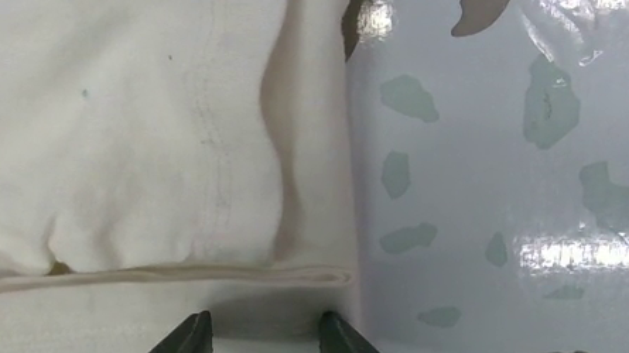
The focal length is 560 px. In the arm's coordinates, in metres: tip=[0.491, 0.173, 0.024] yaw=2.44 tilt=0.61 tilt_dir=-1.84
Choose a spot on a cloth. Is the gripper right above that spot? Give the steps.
Cloth: pixel (99, 95)
Going straight down, the gripper lands at: (269, 320)
Error right in the picture: about -0.043 m
Error up in the picture: about 0.060 m
Picture right, in the arm's axes = (cos(yaw), sin(yaw)) = (cos(2.44), sin(2.44)) = (-0.764, 0.645)
Picture up, in the arm's axes = (-sin(yaw), cos(yaw)) = (-0.645, -0.764)
Move = error right * picture right + error up * picture up = -0.043 * (-0.764, 0.645) + 0.060 * (-0.645, -0.764) = (-0.006, -0.074) m
New position = tip + move = (0.491, 0.173) + (-0.006, -0.074) = (0.485, 0.099) m
Length of the move = sqrt((-0.006)^2 + (-0.074)^2) = 0.074 m
Lined up (within 0.02 m)? 0.074 >= 0.02, so no
